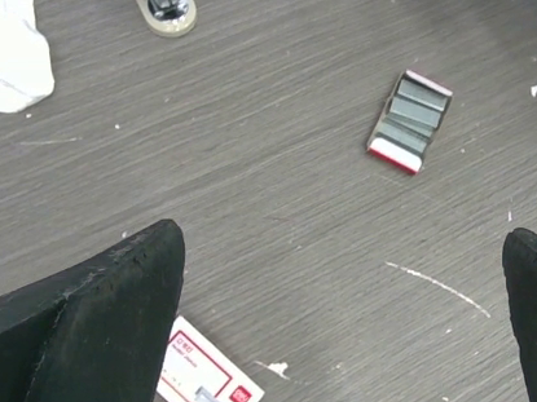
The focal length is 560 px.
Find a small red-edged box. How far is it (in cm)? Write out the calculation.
Location: (409, 120)
Endpoints: (383, 108), (434, 132)
Size in pixels = √((434 − 383)² + (132 − 108)²) = 56 px
Physical size ≈ 4.0 cm
Distance = focal length × physical size / size in pixels = 560 × 4.0 / 56 = 40.0 cm
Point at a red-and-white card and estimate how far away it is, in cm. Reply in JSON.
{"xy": [206, 380], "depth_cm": 32.2}
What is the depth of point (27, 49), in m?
0.357
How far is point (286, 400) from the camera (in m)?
0.338
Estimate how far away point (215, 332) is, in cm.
34.2
